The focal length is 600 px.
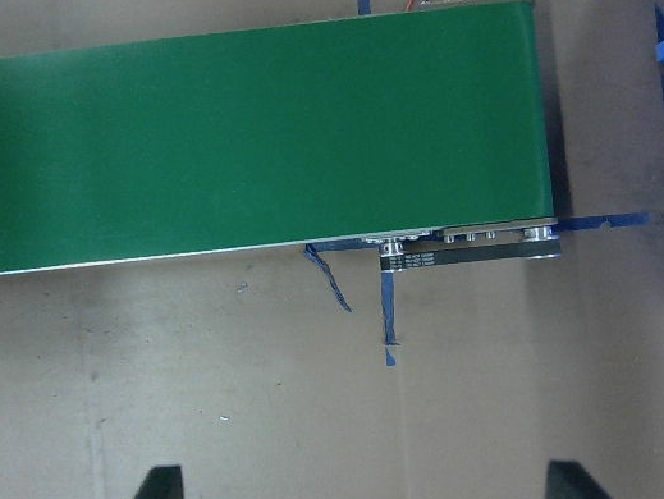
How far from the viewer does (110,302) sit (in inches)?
19.00

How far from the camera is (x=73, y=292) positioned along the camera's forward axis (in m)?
0.483

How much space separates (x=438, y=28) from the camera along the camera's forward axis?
1.362 ft

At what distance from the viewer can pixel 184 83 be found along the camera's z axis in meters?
0.414

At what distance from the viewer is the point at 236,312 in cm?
48.4

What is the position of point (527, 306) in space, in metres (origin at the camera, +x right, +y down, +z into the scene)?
(0.158, 0.046, 0.486)

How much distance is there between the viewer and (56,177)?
41.2 centimetres

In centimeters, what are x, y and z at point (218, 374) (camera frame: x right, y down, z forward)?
(-9.3, 10.2, 48.3)

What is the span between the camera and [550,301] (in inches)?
19.13

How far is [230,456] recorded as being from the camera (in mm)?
483

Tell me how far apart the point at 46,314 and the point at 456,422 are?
1.137 ft

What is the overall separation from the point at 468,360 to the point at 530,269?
0.089m

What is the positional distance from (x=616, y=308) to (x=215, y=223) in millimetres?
326

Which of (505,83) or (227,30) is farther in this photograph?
(227,30)

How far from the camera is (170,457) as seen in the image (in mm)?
482

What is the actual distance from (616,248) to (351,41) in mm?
269

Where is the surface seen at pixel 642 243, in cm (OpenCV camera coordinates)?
(25.1, -0.5, 48.6)

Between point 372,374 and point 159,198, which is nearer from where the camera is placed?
point 159,198

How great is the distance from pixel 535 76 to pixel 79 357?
0.410 m

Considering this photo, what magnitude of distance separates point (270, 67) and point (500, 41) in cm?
16.0

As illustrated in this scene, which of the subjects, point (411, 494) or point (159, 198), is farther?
point (411, 494)
